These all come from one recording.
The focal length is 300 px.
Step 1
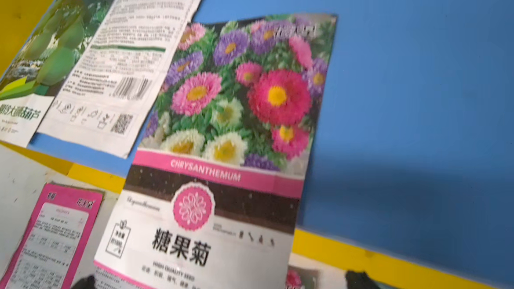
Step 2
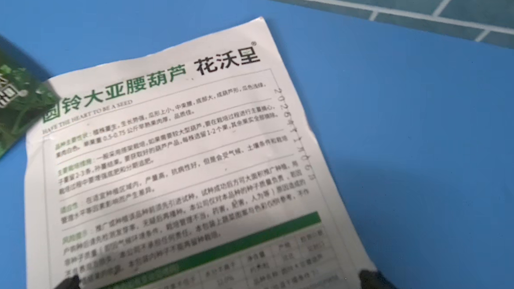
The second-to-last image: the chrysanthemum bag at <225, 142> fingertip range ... 3.5 inches
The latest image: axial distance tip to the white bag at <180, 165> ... 1.5 inches
